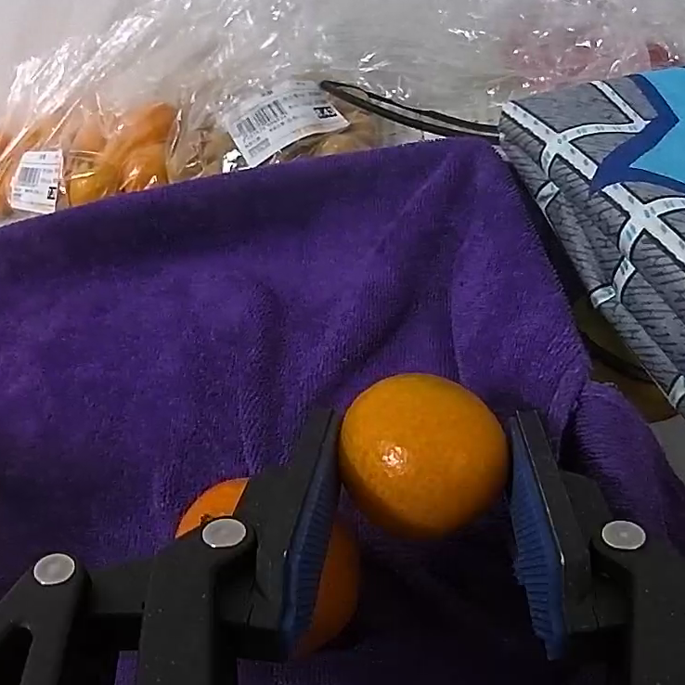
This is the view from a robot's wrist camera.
Input: Planning a pinch grasp on the orange at <425, 459>: how wide is it?
Output: 0.031m
Input: the depth at the orange at <425, 459>?
Output: 0.100m
Input: Camera-to-purple towel range?
Output: 0.195m
